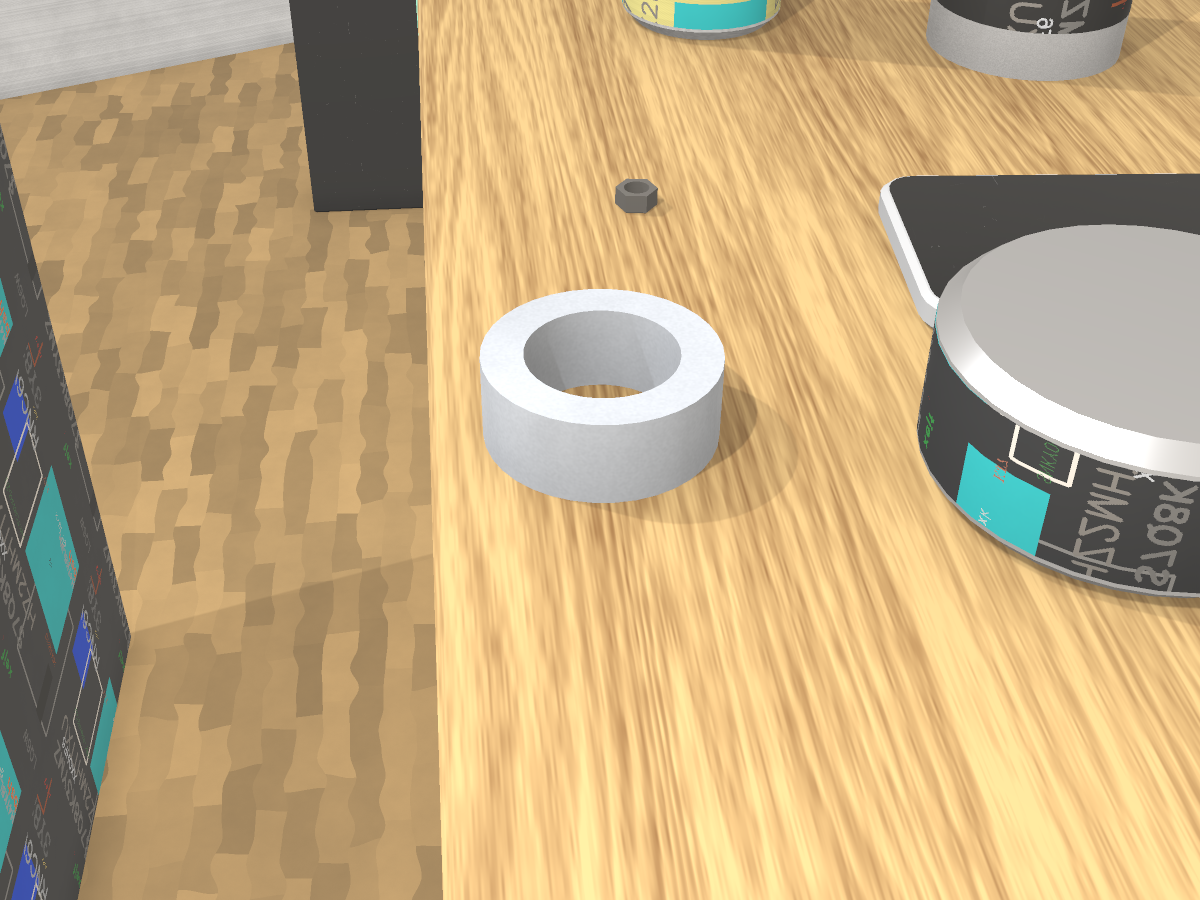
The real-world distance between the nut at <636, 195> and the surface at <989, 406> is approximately 143 mm.
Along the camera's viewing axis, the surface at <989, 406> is 265 mm out.
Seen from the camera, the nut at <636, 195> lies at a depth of 381 mm.
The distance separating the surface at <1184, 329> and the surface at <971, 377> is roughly 44 mm.
